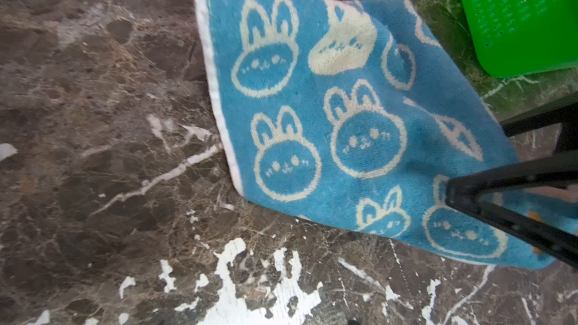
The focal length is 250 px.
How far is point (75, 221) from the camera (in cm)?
15.3
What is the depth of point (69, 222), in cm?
15.1
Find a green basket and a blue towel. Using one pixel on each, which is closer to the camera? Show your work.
Green basket: at (543, 18), depth ≈ 24.0 cm
Blue towel: at (353, 118), depth ≈ 18.1 cm
Comparison: 18.1 < 24.0
Closer: blue towel
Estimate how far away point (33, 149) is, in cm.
15.0
